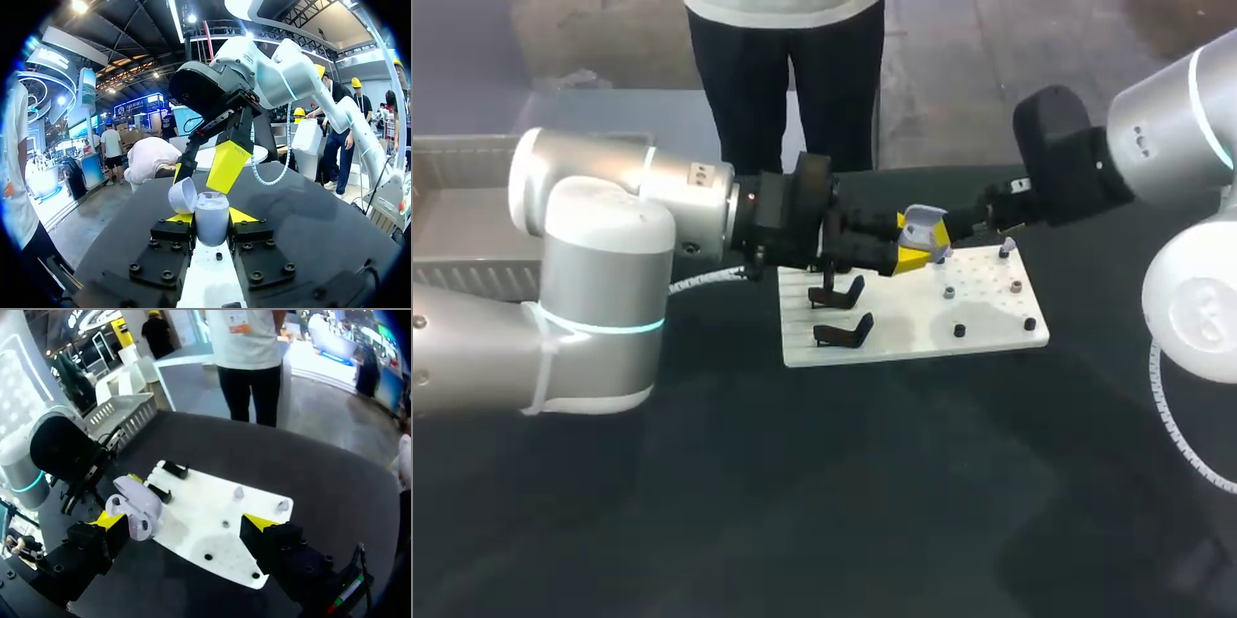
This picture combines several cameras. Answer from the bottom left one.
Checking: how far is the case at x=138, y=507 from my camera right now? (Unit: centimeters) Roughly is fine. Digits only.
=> 11
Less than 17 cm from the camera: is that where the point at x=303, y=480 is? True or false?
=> False
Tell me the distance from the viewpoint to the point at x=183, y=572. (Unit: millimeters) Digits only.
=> 204
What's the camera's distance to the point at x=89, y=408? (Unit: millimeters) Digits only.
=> 2568
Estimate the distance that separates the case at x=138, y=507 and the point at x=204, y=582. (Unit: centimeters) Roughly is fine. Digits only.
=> 18
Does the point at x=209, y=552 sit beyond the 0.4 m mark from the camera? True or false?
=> False
